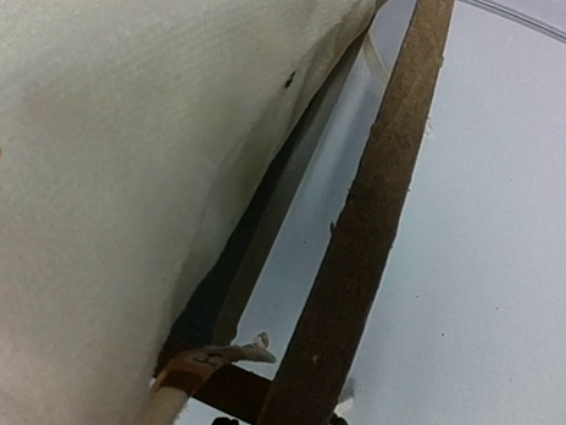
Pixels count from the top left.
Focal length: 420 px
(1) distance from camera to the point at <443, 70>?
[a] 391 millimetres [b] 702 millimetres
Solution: a
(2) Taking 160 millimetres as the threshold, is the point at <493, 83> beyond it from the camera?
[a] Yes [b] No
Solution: a
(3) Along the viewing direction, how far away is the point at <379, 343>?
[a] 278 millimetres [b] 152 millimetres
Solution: a
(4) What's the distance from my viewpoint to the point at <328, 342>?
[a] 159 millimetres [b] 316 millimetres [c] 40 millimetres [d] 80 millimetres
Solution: d
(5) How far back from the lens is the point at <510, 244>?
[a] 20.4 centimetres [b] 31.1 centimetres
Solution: b
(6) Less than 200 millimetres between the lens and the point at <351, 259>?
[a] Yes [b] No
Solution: a
